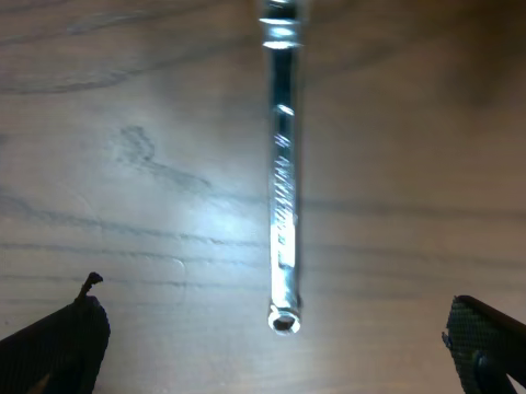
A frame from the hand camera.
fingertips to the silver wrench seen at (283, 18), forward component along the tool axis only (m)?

approximately 0.051 metres

